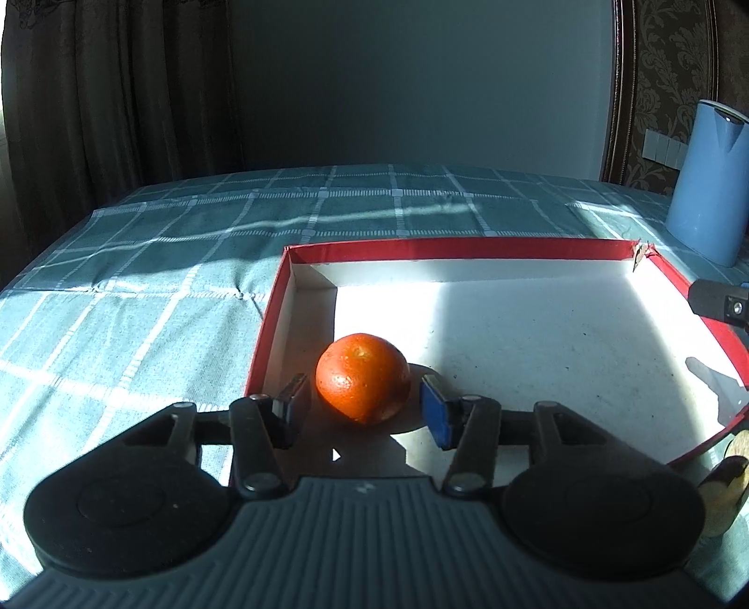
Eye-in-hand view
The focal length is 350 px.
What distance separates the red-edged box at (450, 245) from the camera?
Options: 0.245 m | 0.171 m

0.245 m

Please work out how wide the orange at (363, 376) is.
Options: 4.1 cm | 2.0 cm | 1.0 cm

4.1 cm

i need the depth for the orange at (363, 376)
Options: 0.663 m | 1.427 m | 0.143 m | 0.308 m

0.143 m

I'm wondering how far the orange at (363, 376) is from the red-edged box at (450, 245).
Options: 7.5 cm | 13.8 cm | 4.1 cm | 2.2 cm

13.8 cm

